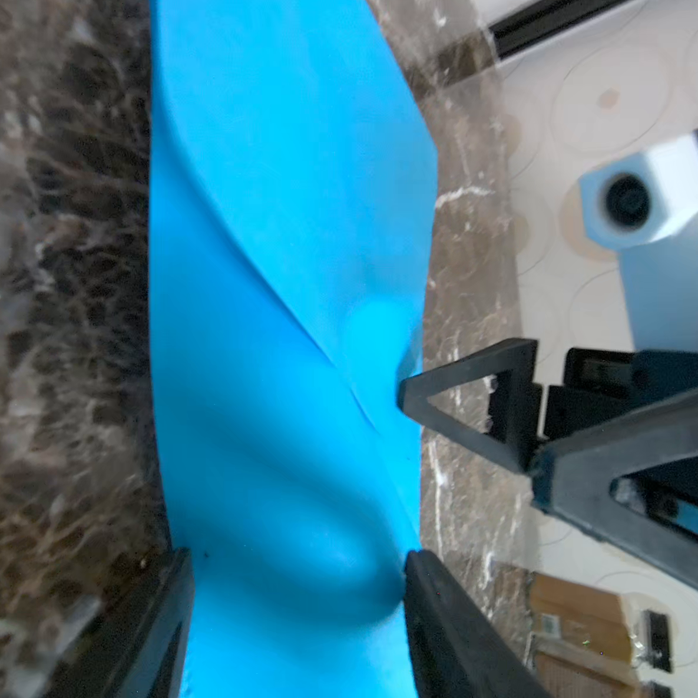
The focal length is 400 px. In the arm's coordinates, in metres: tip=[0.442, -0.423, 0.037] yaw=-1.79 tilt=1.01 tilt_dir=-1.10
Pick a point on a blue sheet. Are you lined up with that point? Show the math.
Blue sheet: pixel (294, 156)
Spot straight below the gripper: (239, 548)
Offset right in the image ~ 0.017 m
Offset up in the image ~ 0.109 m
Image right, in the arm's axes = (cos(yaw), sin(yaw)) = (cos(-1.79), sin(-1.79)) = (-0.217, -0.976)
Image up, in the arm's axes = (-sin(yaw), cos(yaw)) = (0.976, -0.217)
Move = offset right * image right + offset up * image up = 0.017 * (-0.217, -0.976) + 0.109 * (0.976, -0.217) = (0.103, -0.040) m
Goal = tip + move = (0.442, -0.423) + (0.103, -0.040) = (0.545, -0.463) m
Distance to move = sqrt(0.103**2 + (-0.040)**2) = 0.110 m
Lined up (within 0.02 m)? 0.110 >= 0.02, so no
